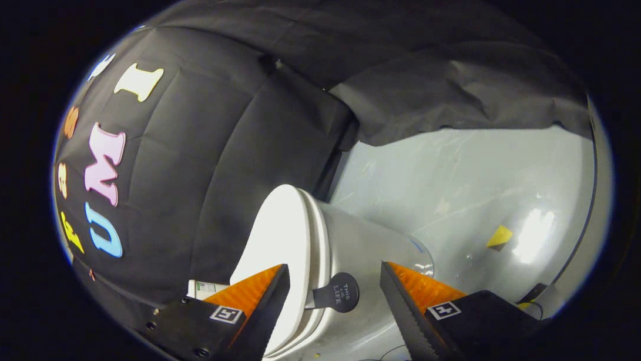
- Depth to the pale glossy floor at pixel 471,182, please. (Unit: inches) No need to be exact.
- 18 in
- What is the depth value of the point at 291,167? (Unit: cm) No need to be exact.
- 97 cm
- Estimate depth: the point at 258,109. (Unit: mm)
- 778 mm
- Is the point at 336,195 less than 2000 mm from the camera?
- yep
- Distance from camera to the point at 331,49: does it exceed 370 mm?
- yep
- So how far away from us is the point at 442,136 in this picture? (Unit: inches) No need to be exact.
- 24 in
